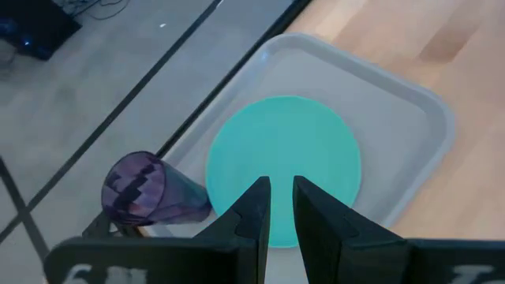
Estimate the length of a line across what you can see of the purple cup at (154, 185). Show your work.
True size ≈ 8.3 cm
Edges: (153, 154), (157, 221)
Size in the image = √((157 - 153)² + (221 - 154)²) = 67 px
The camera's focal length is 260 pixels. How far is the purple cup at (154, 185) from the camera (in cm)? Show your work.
Depth = focal length · true size / size in the image = 260 · 8.3 / 67 = 32.2 cm
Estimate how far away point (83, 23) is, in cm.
232.7
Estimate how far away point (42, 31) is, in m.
2.085
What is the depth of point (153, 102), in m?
1.771
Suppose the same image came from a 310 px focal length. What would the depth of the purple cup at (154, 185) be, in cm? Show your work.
Depth = focal length · true size / size in the image = 310 · 8.3 / 67 = 38.4 cm
